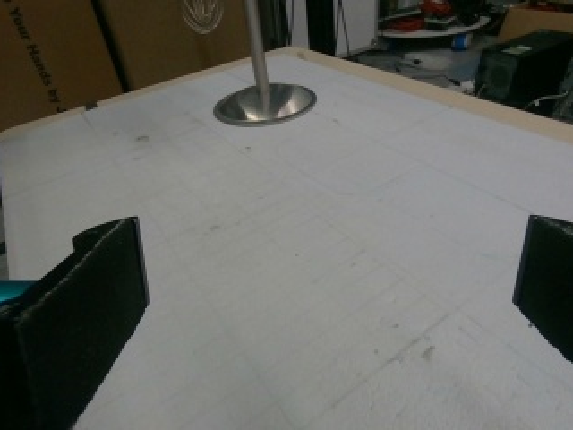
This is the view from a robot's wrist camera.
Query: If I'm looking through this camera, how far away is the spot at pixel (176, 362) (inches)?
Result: It's roughly 9.4in from the lens.
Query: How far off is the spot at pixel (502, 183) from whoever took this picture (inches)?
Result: The spot at pixel (502, 183) sits about 13.6in away.
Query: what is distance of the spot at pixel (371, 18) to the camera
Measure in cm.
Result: 252.2cm.
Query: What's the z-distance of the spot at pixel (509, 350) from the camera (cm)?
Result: The depth is 22.1cm.
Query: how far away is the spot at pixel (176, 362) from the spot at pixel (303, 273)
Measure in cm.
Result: I get 10.5cm.
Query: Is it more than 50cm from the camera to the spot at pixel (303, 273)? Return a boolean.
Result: False
